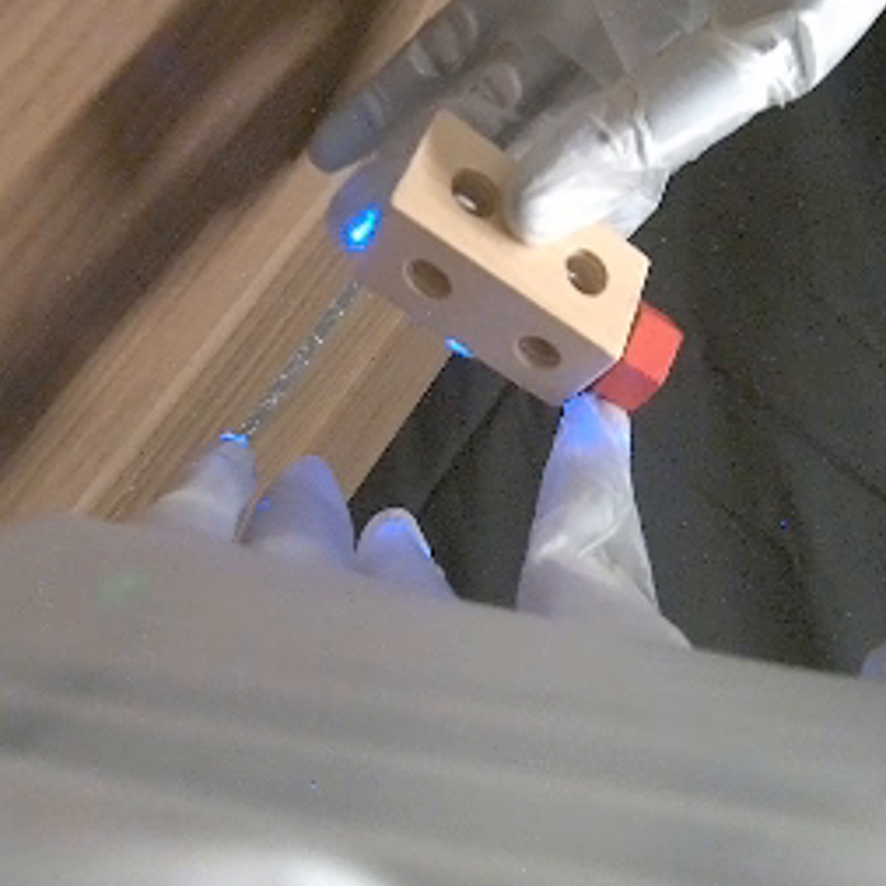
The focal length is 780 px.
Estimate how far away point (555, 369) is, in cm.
19.5
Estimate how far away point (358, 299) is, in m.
0.41
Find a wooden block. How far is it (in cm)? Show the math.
Position in the image: (530, 302)
Endpoints: (382, 180), (620, 353)
Size in the image = √((620 - 382)² + (353 - 180)²) = 294 px
Actual size ≈ 6.7 cm
Depth = focal length · actual size / size in the image = 780 · 6.7 / 294 = 17.8 cm
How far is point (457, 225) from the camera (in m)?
0.18
